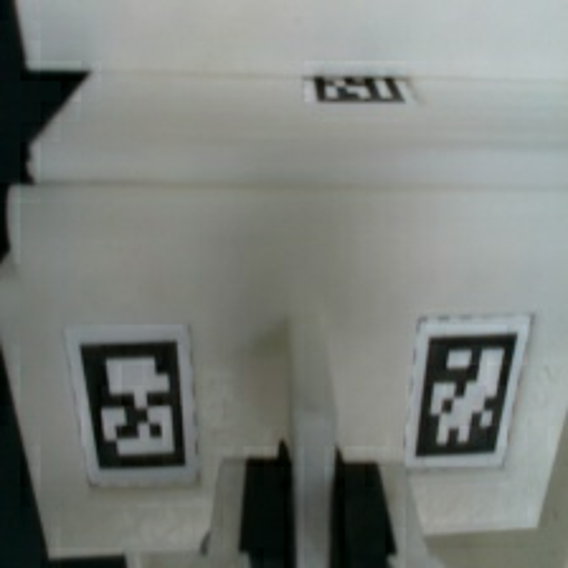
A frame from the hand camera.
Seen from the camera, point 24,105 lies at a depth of 12.7 cm.
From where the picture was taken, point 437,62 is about 12.7 cm away.
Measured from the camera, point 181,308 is 11.1 cm away.
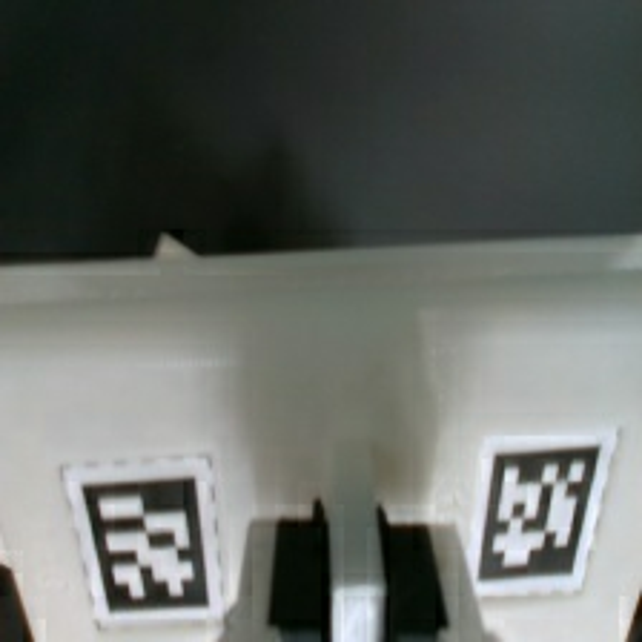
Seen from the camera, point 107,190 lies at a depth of 23.9 cm.
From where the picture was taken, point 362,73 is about 22.2 cm away.
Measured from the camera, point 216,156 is 23.5 cm away.
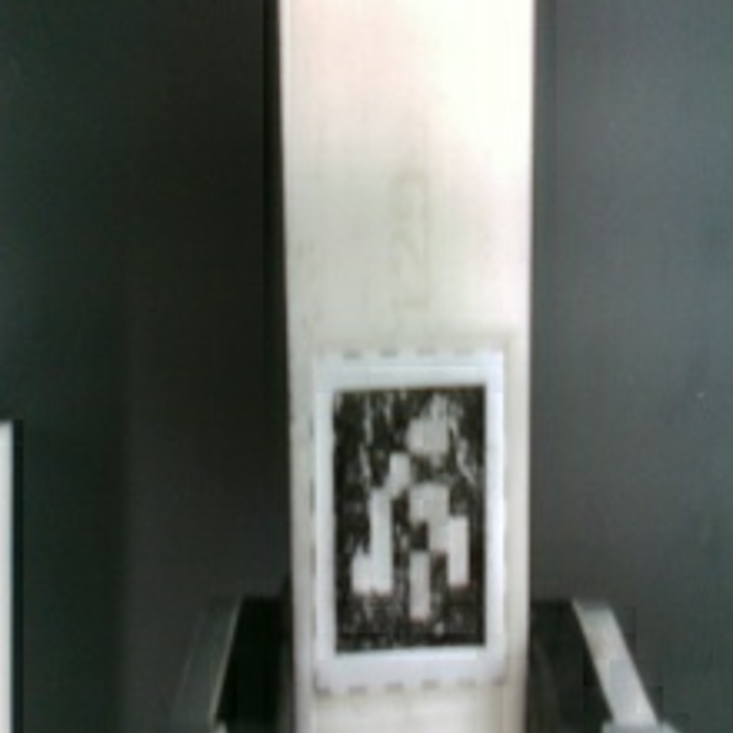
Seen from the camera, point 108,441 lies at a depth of 16.2 cm.
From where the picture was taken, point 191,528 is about 16.6 cm away.
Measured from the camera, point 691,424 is 18.7 cm away.
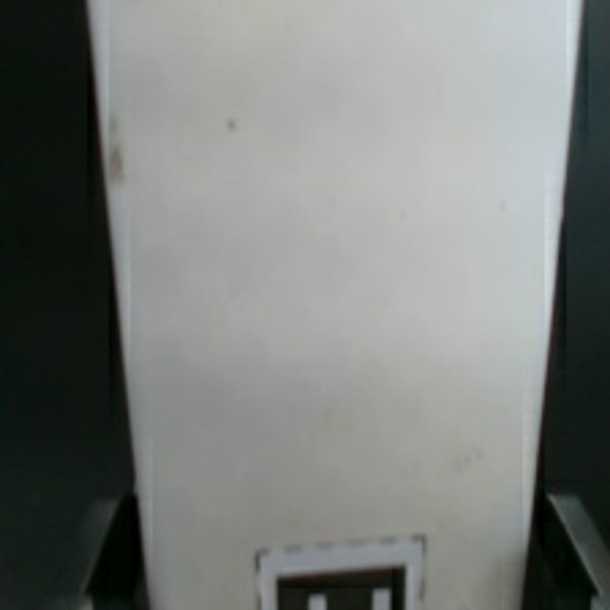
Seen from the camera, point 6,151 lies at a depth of 20.1 cm.
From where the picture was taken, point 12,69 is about 19.4 cm away.
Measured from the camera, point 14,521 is 23.2 cm away.
